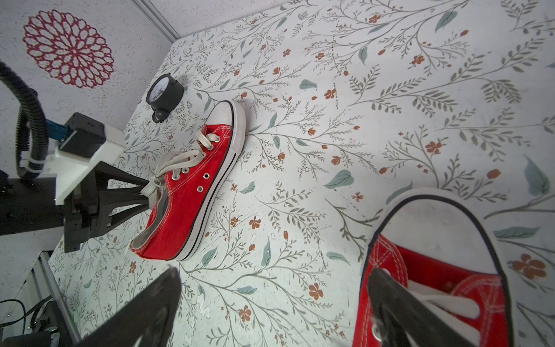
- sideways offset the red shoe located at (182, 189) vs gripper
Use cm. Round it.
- left by 13 centimeters
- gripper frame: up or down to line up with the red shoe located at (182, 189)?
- down
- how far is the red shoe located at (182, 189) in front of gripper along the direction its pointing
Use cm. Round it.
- about 16 centimeters
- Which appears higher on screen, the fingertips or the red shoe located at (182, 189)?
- the red shoe located at (182, 189)
